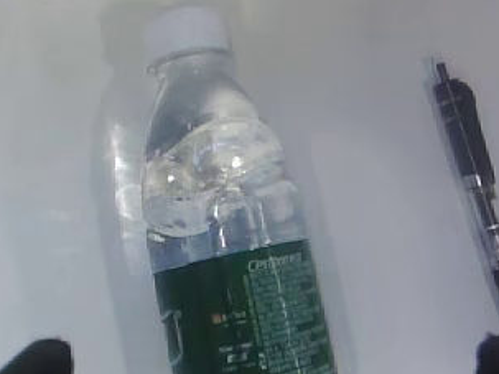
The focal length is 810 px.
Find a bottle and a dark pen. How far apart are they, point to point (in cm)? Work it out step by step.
Bottle: at (242, 312), depth ≈ 27.4 cm
Dark pen: at (458, 109), depth ≈ 35.3 cm
Offset across the image ≈ 11.9 cm
Depth offset = 35.3 - 27.4 = 7.9 cm
Total distance = √(offset across the image² + depth offset²) = √(11.9² + 7.9²) = 14.3 cm
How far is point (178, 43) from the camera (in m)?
0.300
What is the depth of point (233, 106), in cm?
29.4
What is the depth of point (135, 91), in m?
0.337
